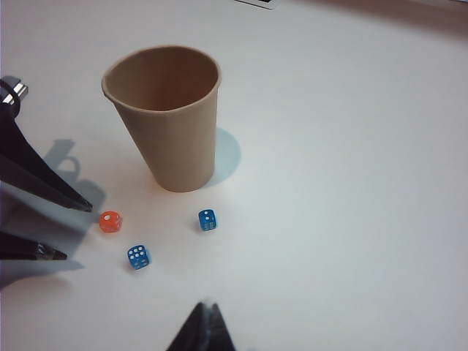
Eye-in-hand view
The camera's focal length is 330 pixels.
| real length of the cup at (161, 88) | 10.2 centimeters |
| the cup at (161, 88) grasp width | 6.8 centimeters |
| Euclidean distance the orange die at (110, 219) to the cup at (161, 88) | 10.7 centimeters |
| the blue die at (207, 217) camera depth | 24.4 centimeters |
